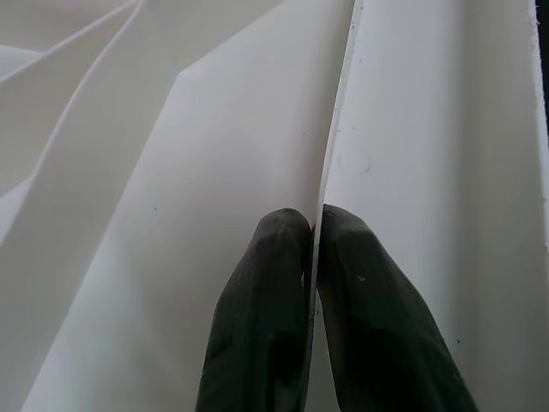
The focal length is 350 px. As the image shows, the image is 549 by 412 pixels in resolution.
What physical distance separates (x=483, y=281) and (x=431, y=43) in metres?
0.103

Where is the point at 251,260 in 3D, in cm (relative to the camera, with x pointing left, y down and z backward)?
(0.5, 1.1, -7.1)

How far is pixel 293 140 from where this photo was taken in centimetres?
14.6

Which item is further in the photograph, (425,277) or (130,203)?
(130,203)

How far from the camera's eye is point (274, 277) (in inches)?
2.57

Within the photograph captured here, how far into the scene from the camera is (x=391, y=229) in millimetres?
112

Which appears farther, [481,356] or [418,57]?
[418,57]

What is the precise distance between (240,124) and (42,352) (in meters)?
0.118

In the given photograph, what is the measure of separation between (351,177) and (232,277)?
0.066 m

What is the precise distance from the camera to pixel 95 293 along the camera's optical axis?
5.28 inches

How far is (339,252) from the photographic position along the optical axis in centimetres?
7.2

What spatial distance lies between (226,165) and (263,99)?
0.037 m

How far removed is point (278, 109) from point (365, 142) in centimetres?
4.6

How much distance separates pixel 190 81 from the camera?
0.173 metres

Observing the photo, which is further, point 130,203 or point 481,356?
point 130,203

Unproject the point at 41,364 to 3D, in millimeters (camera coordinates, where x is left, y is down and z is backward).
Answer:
(86, 58, -126)

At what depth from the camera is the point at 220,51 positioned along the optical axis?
0.588 feet

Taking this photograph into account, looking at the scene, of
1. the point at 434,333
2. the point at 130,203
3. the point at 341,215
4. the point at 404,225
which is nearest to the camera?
the point at 434,333

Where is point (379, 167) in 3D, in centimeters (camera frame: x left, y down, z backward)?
(-3.6, -1.3, -12.3)

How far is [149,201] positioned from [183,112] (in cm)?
4.7

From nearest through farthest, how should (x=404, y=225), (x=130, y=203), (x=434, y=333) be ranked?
(x=434, y=333)
(x=404, y=225)
(x=130, y=203)

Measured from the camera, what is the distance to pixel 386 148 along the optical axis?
4.98 inches

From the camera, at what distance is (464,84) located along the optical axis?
13.4 cm
